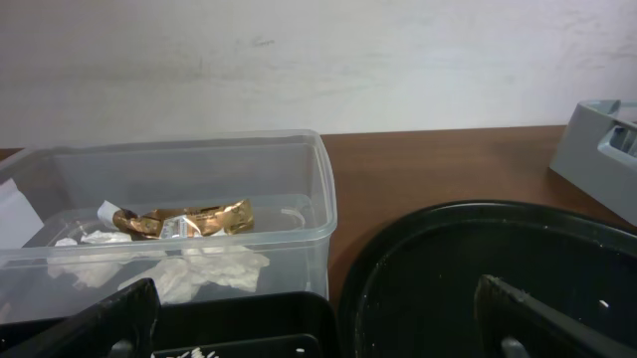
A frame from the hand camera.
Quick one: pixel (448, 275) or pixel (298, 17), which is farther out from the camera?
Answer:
pixel (298, 17)
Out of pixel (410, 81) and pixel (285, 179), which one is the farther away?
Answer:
pixel (410, 81)
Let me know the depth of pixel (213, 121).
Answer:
60.3 cm
